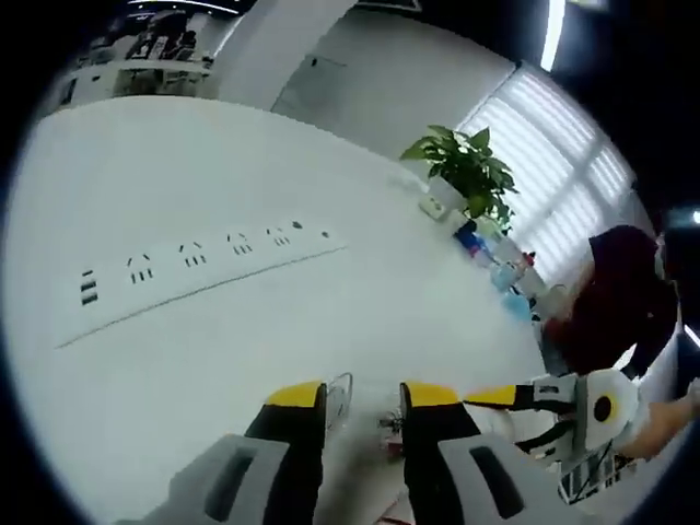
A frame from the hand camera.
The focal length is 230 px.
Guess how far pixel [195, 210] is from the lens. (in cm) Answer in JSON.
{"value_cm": 16}
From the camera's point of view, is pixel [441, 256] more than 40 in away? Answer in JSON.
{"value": false}
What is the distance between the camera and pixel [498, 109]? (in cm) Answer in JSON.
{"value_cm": 147}
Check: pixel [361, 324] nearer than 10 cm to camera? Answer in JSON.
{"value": false}
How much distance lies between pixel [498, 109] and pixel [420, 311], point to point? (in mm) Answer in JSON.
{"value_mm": 2382}
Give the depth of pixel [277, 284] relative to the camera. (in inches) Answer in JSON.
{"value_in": 7}
